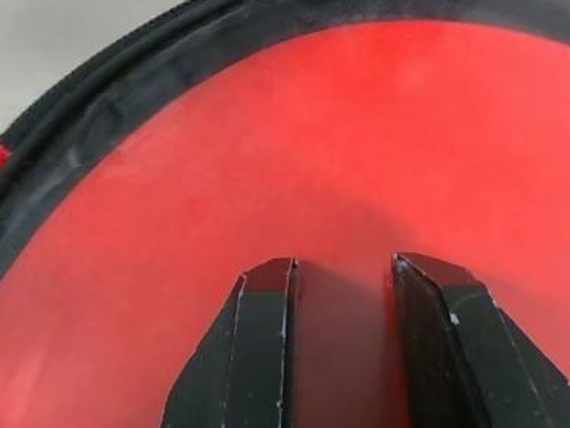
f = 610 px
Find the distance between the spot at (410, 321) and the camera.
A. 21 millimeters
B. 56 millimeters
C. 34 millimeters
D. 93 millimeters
D.
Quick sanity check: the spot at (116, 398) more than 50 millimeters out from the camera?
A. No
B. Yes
B.
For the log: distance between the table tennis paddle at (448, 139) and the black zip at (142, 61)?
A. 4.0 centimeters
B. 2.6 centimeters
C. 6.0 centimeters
C.
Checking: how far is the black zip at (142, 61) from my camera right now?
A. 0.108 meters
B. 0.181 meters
A.
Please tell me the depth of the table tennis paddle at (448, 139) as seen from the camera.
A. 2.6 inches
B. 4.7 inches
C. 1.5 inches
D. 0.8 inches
B.
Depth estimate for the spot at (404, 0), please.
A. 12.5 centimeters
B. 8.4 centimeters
A.
